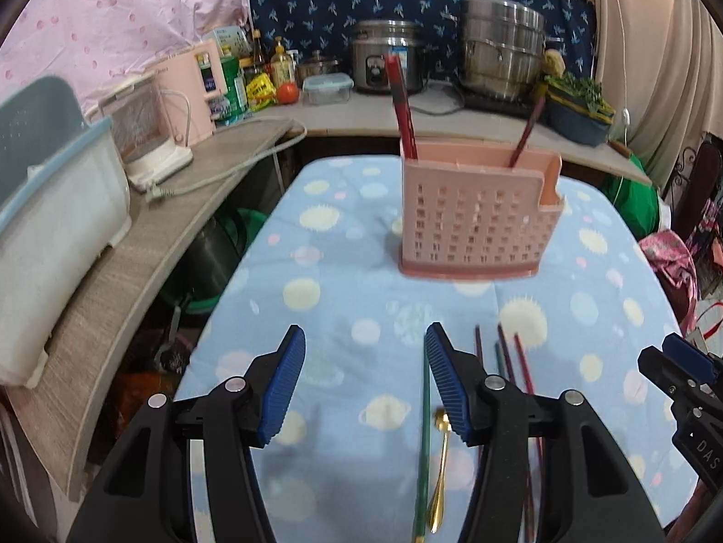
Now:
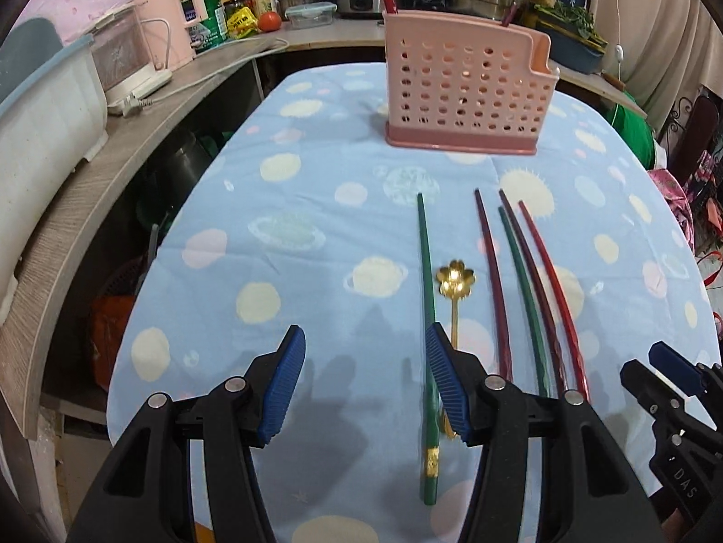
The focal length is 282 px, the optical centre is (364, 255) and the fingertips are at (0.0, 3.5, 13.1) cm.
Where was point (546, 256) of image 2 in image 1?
[530, 387]
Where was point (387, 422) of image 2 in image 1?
[387, 516]
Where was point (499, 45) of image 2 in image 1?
[510, 188]
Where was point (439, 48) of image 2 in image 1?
[454, 194]
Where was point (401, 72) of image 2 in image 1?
[417, 215]
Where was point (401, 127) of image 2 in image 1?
[413, 261]
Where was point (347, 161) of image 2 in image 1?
[362, 295]
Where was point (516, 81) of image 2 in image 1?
[524, 218]
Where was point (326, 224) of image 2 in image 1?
[344, 362]
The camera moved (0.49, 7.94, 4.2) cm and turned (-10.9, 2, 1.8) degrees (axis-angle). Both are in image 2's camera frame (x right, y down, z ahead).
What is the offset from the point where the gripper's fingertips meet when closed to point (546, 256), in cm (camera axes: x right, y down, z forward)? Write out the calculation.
Same point in image 1: (530, 387)
Lens distortion: too large to triangulate
Depth: about 20.0 cm
Right of the camera: about 15.2 cm
Down from the camera: about 0.1 cm
Offset = (right, down, depth) - fingertips = (15.2, 0.1, 20.0) - (0.0, 3.5, 13.1) = (15.2, -3.4, 6.9) cm
Would closing now pinch that exact spot? no
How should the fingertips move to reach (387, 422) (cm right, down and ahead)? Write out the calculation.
Same point in image 1: (387, 516)
Lens distortion: too large to triangulate
Depth: about 14.7 cm
Right of the camera: about 1.4 cm
Down from the camera: about 10.0 cm
Offset = (right, down, depth) - fingertips = (1.4, 10.0, 14.7) - (0.0, 3.5, 13.1) = (1.4, 6.5, 1.6) cm
Would closing now pinch that exact spot? no
